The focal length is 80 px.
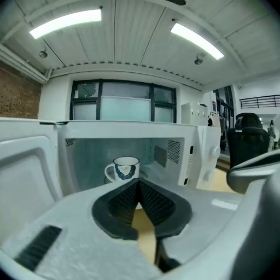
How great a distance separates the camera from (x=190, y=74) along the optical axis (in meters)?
1.99

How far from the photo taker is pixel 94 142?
0.36 m

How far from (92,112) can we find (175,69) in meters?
2.76

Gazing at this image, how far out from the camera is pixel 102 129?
145 millimetres

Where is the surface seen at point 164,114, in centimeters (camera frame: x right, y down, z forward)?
(80.9, -85.7, 261.9)

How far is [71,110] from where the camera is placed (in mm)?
1896

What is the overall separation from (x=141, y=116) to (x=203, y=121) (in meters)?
1.98

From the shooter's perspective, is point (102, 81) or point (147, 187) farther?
point (102, 81)

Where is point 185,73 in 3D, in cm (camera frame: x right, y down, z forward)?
(145.6, -208.1, 198.7)

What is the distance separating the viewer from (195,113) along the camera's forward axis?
2.16 metres

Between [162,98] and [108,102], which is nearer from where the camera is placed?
[108,102]

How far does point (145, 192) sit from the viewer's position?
0.09 meters

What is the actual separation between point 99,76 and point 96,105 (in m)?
0.85

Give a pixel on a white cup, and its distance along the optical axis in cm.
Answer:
(124, 168), 19.9 cm

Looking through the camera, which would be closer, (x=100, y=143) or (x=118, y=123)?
(x=118, y=123)

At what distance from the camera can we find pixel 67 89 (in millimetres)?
1586

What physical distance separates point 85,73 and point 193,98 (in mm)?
3565

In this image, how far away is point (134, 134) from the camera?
16.3 cm
